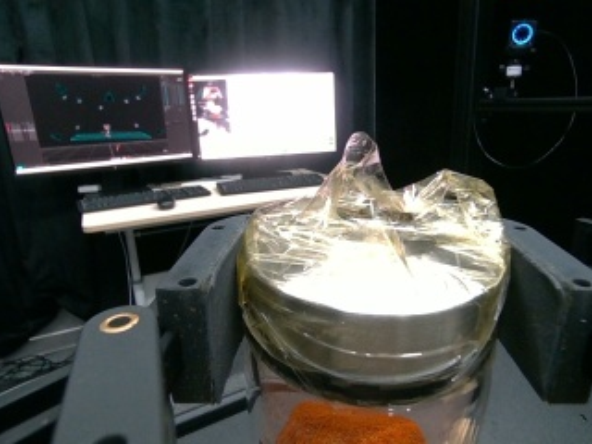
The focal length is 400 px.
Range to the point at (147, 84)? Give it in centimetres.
169.7 cm.
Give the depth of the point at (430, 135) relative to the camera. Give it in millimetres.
1254 mm.
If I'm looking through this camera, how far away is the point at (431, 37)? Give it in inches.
46.0 in.
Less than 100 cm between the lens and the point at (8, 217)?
No.
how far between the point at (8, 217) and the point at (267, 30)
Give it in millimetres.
1413 mm.
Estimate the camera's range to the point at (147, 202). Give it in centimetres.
154.5 cm.
